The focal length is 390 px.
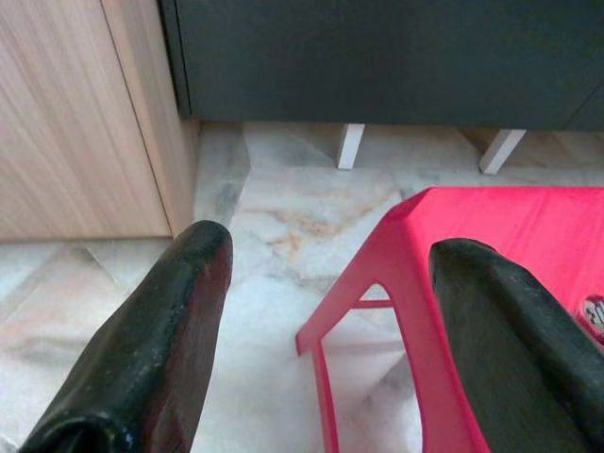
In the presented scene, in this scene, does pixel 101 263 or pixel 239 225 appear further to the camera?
pixel 239 225

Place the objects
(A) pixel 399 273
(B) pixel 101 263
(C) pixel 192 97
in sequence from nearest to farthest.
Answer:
(A) pixel 399 273 < (C) pixel 192 97 < (B) pixel 101 263

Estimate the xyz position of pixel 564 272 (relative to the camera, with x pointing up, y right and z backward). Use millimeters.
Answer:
(-35, 207, -304)

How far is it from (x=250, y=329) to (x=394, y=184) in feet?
1.70

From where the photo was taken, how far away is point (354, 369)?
0.68 meters

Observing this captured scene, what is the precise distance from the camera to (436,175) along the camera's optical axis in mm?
1013

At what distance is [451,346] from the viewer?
93mm

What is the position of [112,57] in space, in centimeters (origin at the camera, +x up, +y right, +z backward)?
(18.4, -20.7, -40.8)

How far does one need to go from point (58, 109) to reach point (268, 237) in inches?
17.95

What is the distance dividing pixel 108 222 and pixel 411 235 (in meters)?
0.53

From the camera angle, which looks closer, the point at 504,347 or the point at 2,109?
the point at 504,347

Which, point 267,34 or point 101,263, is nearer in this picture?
point 267,34

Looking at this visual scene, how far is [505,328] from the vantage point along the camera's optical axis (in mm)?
68

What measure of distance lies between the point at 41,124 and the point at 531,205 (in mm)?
554

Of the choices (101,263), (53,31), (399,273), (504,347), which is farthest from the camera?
(101,263)

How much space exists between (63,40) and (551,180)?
1.16 m

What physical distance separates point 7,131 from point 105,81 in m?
0.16

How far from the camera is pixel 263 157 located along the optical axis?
971 millimetres

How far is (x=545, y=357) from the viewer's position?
0.197 feet

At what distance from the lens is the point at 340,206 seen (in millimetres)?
903

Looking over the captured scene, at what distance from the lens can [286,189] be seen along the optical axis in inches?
35.93

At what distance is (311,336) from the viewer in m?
0.61

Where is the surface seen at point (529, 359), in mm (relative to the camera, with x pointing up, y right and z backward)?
(-21, 37, -62)
